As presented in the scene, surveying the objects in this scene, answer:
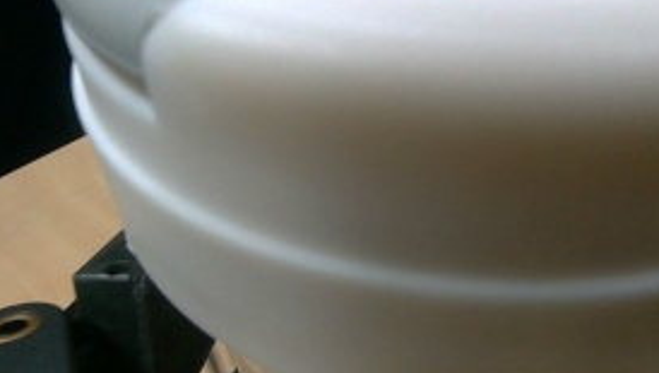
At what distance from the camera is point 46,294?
1.259 ft

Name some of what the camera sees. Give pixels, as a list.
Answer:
- white lid (465,169)

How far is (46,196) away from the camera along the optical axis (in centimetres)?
47.0

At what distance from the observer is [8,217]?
1.509 ft

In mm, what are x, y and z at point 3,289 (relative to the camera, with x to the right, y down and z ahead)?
(-234, 75, 397)

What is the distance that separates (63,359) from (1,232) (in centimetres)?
45.3

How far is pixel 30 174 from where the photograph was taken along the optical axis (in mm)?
504

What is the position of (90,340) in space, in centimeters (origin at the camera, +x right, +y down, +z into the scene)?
(-3.3, 2.1, 7.4)

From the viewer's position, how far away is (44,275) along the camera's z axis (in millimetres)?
398

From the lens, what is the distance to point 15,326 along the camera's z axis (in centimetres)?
6.9

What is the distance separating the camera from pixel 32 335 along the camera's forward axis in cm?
6.6

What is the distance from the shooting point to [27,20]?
0.63 m
